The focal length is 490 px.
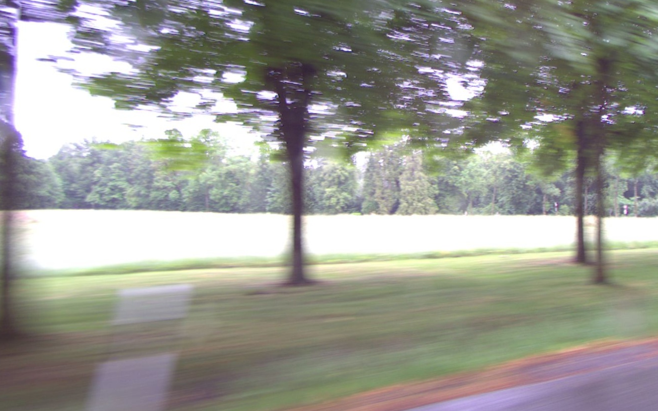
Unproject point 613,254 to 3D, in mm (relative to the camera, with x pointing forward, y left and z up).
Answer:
(17241, -10568, -1772)

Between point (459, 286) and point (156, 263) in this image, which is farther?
point (156, 263)

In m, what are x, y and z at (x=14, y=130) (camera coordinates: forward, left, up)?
(5.78, 3.43, 0.80)

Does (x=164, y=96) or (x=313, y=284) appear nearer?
(x=164, y=96)

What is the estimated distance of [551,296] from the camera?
27.6ft

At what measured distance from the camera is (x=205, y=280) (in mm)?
12115

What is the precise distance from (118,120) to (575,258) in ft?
48.2

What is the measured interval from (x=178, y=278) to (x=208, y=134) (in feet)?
14.3

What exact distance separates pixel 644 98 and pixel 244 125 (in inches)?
471

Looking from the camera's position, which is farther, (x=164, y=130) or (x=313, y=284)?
(x=164, y=130)

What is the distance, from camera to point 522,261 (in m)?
15.9

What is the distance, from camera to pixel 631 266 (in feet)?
45.6

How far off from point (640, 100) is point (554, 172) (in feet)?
28.3

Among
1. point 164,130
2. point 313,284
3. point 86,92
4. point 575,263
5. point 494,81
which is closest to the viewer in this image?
point 494,81

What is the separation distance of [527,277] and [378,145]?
755cm

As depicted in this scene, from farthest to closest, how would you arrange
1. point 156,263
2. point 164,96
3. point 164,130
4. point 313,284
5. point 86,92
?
1. point 156,263
2. point 164,130
3. point 86,92
4. point 313,284
5. point 164,96

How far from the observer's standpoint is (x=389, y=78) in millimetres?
6756

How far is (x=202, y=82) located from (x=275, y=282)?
6283mm

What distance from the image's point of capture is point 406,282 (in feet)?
36.3

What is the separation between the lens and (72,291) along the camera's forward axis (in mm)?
10929

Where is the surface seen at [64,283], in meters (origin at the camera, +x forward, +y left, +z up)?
(12.57, 6.30, -1.78)

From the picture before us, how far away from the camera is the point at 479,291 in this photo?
899 centimetres

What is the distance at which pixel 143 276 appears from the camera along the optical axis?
13471mm
